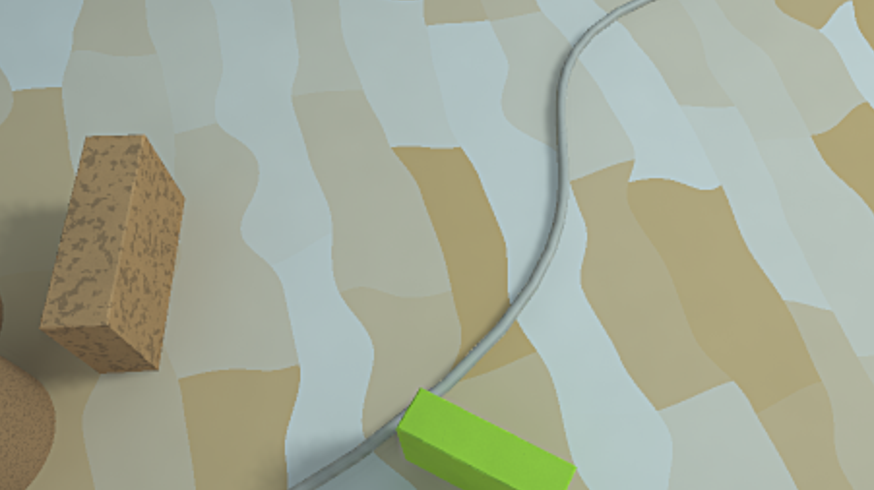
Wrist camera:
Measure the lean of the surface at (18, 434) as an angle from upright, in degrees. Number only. 1
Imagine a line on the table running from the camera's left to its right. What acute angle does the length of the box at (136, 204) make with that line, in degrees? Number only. 88
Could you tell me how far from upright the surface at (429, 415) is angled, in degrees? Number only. 90
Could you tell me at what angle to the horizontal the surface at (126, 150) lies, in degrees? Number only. 0
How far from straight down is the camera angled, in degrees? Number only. 31
